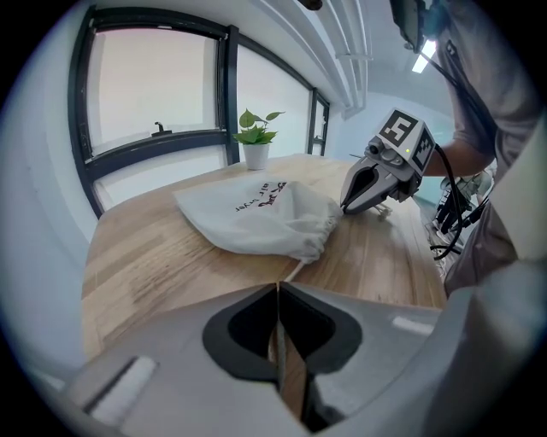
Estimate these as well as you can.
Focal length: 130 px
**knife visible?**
nope

